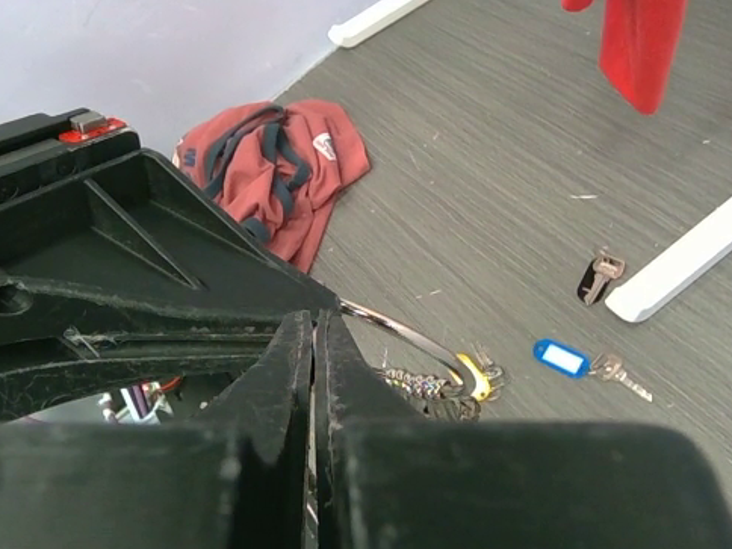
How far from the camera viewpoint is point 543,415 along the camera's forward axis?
0.513m

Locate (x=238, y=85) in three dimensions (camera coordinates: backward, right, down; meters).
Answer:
(-0.849, -0.187, -0.277)

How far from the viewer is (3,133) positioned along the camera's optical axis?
0.505ft

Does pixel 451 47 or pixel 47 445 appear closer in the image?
pixel 47 445

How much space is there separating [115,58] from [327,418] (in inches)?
30.38

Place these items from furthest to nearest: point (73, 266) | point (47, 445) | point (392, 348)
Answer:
1. point (392, 348)
2. point (73, 266)
3. point (47, 445)

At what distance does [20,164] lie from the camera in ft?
0.482

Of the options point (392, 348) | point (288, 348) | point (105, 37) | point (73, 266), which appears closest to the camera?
point (288, 348)

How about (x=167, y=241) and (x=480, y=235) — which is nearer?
(x=167, y=241)

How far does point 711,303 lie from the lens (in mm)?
513

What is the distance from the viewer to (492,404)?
530 mm

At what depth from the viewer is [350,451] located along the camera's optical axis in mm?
42

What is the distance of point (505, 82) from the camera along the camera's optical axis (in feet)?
2.298

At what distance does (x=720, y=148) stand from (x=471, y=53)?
12.01 inches

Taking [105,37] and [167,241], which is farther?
[105,37]

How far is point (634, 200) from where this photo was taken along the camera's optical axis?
1.898 ft

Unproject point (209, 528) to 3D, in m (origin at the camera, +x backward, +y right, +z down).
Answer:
(-0.036, -0.010, 0.015)

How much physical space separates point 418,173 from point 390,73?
0.581 ft

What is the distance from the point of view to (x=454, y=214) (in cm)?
63.6

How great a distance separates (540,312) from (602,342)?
0.191 feet

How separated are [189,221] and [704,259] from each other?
1.561ft

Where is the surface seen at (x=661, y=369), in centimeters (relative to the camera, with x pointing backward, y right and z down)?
(-50.1, 23.9, 7.7)

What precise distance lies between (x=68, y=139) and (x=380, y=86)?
64.5 cm
